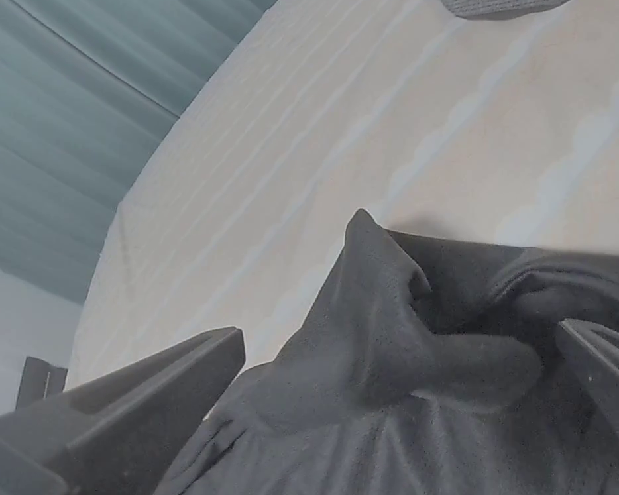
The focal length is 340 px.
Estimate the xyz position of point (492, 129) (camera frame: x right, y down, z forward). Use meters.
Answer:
(0.094, -0.058, 0.153)

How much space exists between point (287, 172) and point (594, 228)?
0.821ft

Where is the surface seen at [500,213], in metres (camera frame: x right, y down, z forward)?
(0.083, -0.012, 0.136)

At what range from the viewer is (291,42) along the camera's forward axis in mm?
505

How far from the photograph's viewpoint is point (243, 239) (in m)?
0.325

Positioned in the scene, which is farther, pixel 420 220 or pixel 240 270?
pixel 240 270

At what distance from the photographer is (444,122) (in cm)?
18.1

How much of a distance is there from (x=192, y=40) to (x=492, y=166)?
143.8 cm

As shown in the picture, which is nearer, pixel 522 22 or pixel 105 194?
pixel 522 22

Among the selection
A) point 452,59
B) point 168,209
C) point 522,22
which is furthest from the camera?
point 168,209

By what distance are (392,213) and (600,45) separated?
5.76 inches

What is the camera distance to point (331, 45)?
36.2 centimetres

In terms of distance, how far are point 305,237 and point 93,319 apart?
830 millimetres

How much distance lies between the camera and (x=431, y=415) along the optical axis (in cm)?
12.8

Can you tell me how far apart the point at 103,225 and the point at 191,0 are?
1.294 metres

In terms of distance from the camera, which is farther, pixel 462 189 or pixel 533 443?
pixel 462 189

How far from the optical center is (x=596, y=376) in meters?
0.064

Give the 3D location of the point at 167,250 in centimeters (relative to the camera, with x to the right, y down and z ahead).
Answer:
(-21.0, 1.0, 51.3)

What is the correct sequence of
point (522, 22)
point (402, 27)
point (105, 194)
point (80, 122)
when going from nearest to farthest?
point (522, 22) → point (402, 27) → point (80, 122) → point (105, 194)

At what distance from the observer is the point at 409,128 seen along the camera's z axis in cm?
20.3

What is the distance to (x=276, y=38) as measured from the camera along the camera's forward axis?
0.604 m

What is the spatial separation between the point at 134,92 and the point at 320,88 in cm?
135.0

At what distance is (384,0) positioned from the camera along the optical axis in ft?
1.017
